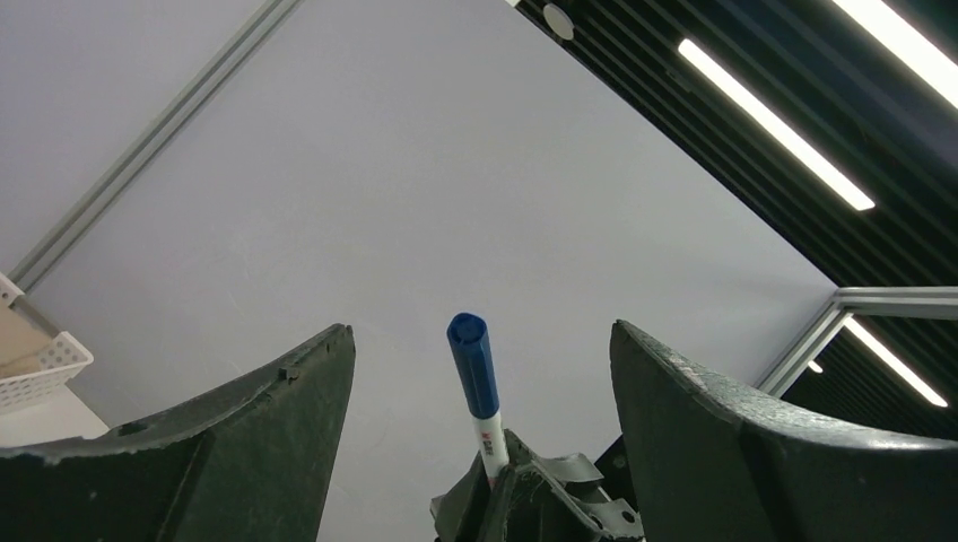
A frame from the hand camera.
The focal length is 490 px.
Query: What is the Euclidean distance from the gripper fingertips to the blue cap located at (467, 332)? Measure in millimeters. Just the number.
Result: 5
